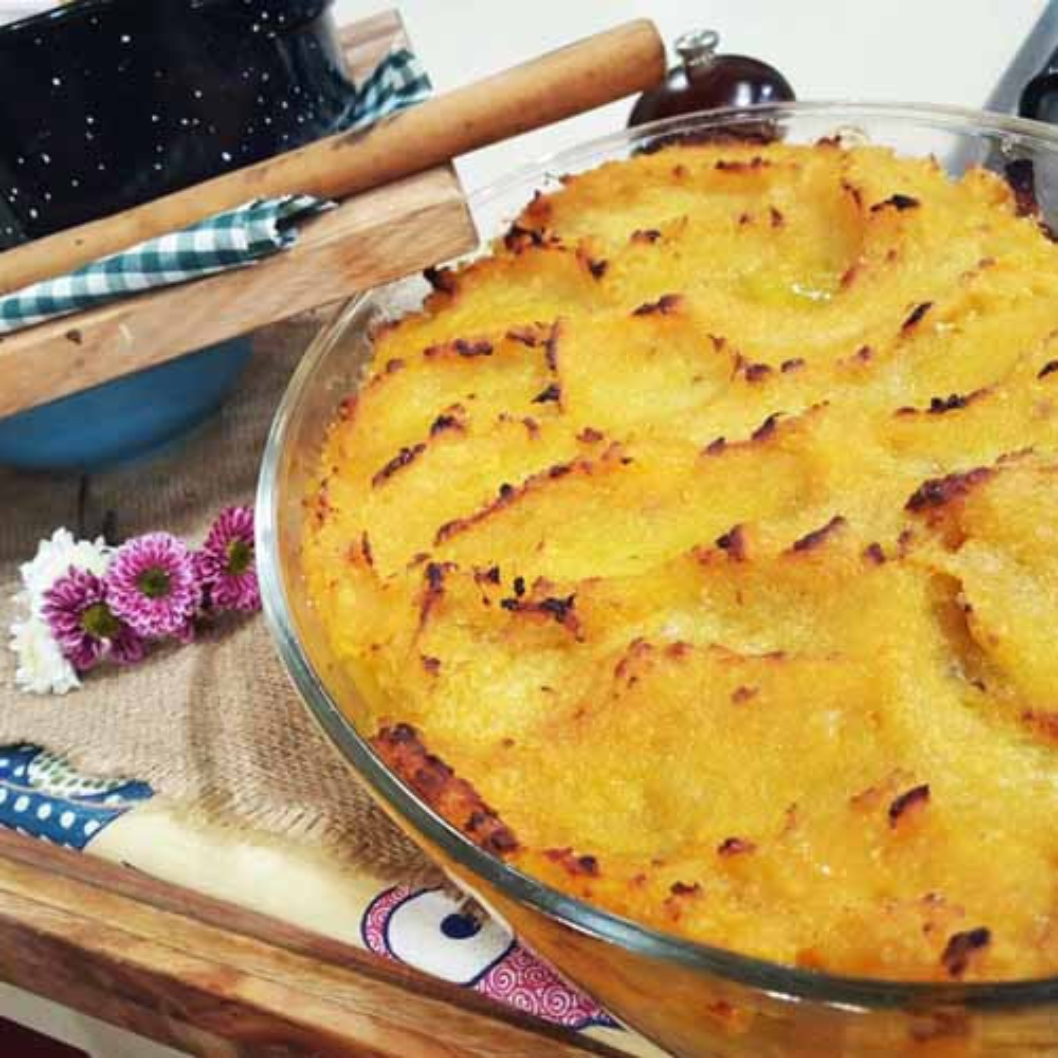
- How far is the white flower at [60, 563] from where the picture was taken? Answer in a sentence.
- The white flower at [60, 563] sits about 79.4 centimeters away.
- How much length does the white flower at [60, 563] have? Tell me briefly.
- Maybe 3.9 centimeters.
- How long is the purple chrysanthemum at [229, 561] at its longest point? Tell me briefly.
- Best guess, 3.7 centimeters.
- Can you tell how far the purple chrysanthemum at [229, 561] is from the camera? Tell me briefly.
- Roughly 78.9 centimeters from the viewpoint.
